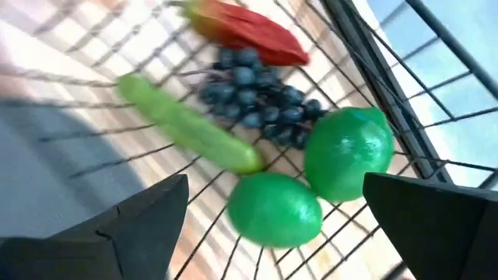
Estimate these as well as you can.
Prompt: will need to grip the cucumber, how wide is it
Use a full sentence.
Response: The breadth of the cucumber is about 0.036 m.

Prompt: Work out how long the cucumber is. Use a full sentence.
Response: Based on the photo, the length of the cucumber is estimated at 0.160 m.

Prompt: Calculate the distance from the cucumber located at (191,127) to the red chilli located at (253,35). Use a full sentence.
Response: The cucumber and the red chilli are 0.100 m apart.

